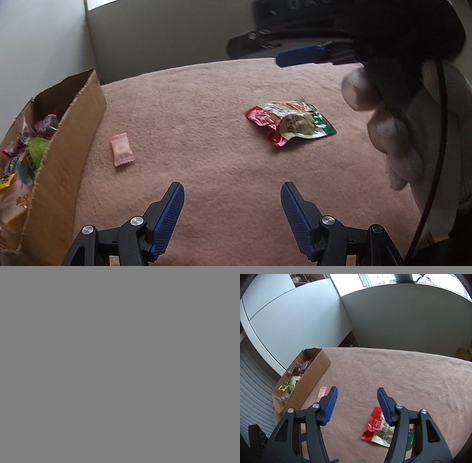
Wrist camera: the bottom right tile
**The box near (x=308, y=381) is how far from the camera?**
0.231 metres

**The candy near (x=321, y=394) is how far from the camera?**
0.223 metres

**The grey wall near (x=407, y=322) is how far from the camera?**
0.486 metres

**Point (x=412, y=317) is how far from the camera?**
0.442 metres

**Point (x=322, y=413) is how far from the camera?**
0.069 metres

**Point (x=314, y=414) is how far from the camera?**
0.062 metres

